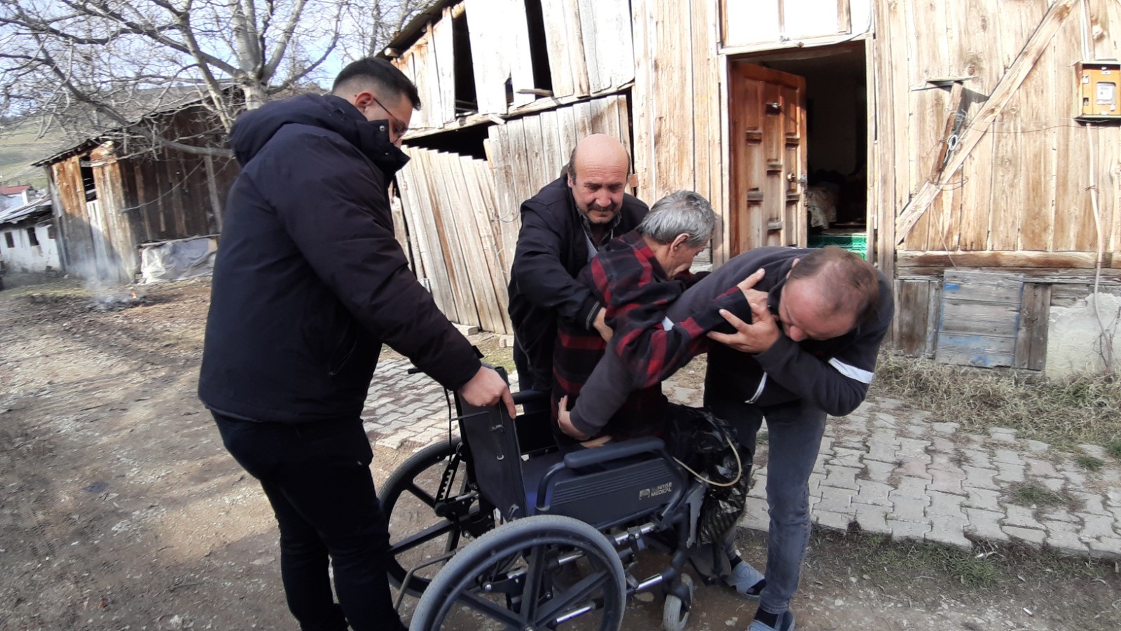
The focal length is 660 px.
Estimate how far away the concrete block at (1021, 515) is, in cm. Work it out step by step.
Opposite edges: (1003, 524), (1044, 526)
True size ~ 19.8 cm
Size in the image = sqrt((1044 - 1003)**2 + (526 - 524)**2) = 41 px
Distance = focal length * true size / size in the image = 660 * 19.8 / 41 = 318.7 cm
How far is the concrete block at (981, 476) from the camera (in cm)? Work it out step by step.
Opposite edges: (961, 484), (997, 486)
True size ~ 19.7 cm
Size in the image = sqrt((997 - 961)**2 + (486 - 484)**2) = 36 px
Distance = focal length * true size / size in the image = 660 * 19.7 / 36 = 361.2 cm
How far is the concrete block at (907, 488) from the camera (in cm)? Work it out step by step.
Opposite edges: (889, 491), (925, 491)
True size ~ 19.4 cm
Size in the image = 925 - 889 = 36 px
Distance = focal length * true size / size in the image = 660 * 19.4 / 36 = 355.7 cm
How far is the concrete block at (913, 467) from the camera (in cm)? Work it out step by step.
Opposite edges: (898, 466), (932, 474)
True size ~ 19.6 cm
Size in the image = sqrt((932 - 898)**2 + (474 - 466)**2) = 35 px
Distance = focal length * true size / size in the image = 660 * 19.6 / 35 = 369.6 cm
